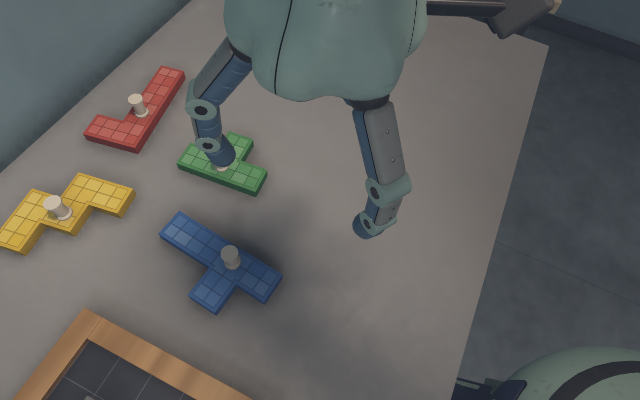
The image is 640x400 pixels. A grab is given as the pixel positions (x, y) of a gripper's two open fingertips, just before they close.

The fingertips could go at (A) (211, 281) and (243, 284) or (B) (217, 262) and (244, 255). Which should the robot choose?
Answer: B

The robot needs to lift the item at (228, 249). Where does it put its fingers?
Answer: [[214, 265], [248, 253]]

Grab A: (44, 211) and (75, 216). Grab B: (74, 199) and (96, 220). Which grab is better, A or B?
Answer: A

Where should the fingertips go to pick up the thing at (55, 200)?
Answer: [[46, 222], [76, 199]]

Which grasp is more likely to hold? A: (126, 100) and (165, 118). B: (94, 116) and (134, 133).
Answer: A

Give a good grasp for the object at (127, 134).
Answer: [[122, 102], [165, 119]]

